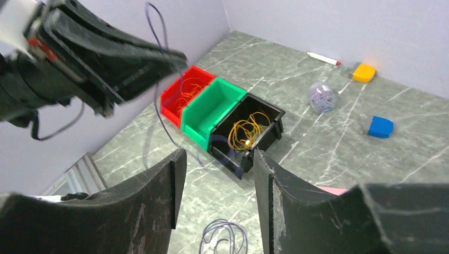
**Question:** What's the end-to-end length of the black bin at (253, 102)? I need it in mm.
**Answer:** 185 mm.

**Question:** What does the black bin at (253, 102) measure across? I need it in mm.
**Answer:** Looks like 127 mm.

